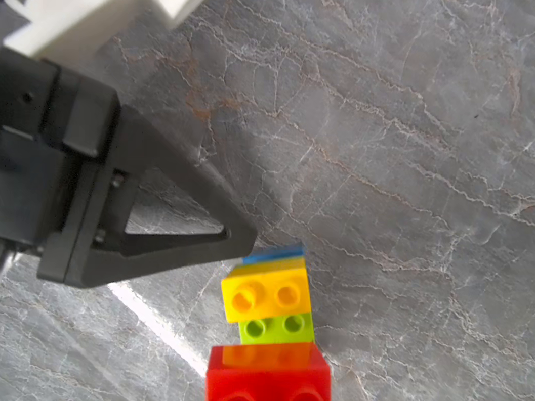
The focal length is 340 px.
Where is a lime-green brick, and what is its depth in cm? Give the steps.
Position in the image: (289, 329)
Edge pixels: (240, 336), (312, 327)
Apparent size = √((312 - 240)² + (336 - 327)²) = 73 px
Physical size ≈ 2.8 cm
Distance from the camera = focal length × physical size / apparent size = 340 × 2.8 / 73 = 13.0 cm
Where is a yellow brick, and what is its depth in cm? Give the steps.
Position in the image: (265, 289)
Edge pixels: (222, 296), (308, 284)
Apparent size = √((308 - 222)² + (296 - 284)²) = 87 px
Physical size ≈ 3.1 cm
Distance from the camera = focal length × physical size / apparent size = 340 × 3.1 / 87 = 12.1 cm
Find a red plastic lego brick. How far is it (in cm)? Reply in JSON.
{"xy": [269, 390], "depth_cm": 8.2}
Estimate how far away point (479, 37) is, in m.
0.17
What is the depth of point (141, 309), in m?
0.20
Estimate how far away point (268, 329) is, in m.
0.13
